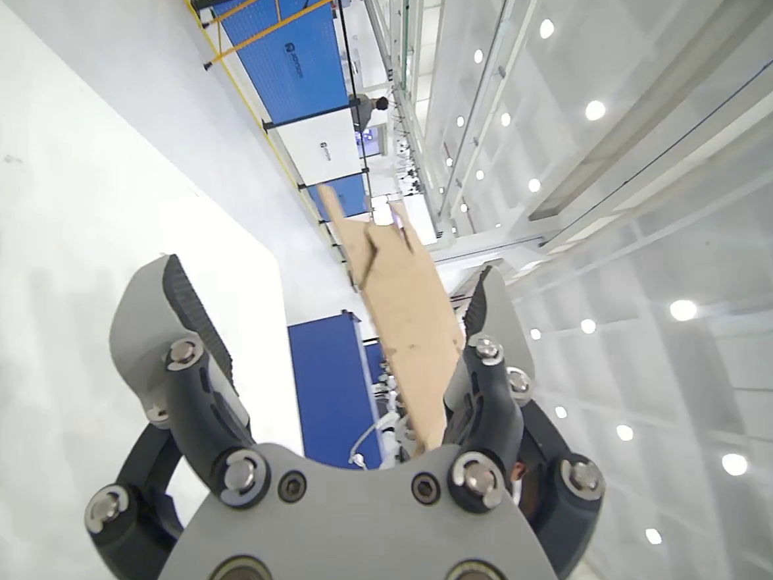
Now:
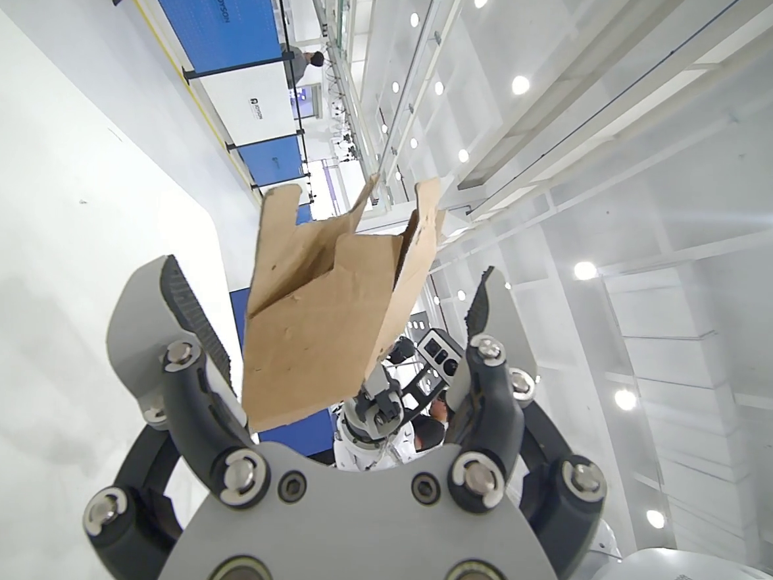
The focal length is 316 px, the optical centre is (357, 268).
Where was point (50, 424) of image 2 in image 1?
[108, 453]
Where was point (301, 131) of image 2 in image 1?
[366, 169]
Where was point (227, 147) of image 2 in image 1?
[299, 187]
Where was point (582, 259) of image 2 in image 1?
[680, 297]
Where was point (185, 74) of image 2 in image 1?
[264, 125]
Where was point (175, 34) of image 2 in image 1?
[256, 91]
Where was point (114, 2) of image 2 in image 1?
[205, 67]
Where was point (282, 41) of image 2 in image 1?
[349, 89]
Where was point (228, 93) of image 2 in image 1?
[301, 140]
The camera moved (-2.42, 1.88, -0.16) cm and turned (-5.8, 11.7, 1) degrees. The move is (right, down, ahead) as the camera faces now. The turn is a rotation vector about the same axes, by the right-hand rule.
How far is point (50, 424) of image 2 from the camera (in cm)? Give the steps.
Match in image 1: (108, 453)
Lens distortion: too large to triangulate
Depth by eye ~ 21.6 cm
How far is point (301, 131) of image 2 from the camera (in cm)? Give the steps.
Match in image 1: (366, 169)
Lens distortion: small
Corrected for the turn = (366, 169) rotated by (5.8, -11.7, -1) degrees = (298, 131)
Shift in x = 298 - 301 = -3 px, too small to triangulate
Depth by eye ~ 456.9 cm
